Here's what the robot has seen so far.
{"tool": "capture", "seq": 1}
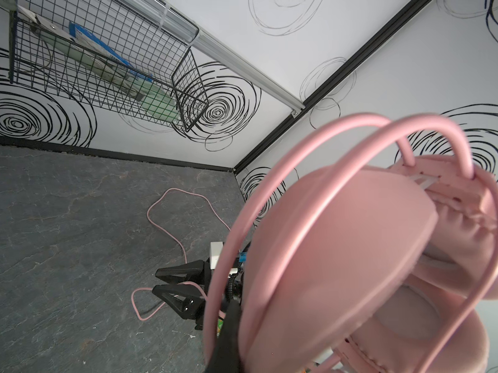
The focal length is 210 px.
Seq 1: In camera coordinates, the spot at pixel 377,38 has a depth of 0.681 m.
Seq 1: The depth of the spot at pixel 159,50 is 0.447 m.
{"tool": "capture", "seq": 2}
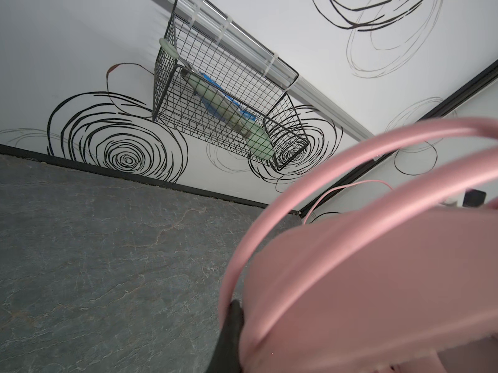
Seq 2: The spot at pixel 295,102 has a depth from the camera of 0.554 m.
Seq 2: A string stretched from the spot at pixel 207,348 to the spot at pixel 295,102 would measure 0.586 m.
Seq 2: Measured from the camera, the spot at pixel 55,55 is 0.371 m away.
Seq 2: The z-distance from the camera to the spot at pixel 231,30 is 0.363 m.
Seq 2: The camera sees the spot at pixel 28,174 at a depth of 0.425 m.
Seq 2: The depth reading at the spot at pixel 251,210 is 0.784 m.
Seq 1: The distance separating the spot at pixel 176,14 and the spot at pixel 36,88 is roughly 0.348 m.
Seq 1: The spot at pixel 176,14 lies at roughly 0.400 m from the camera.
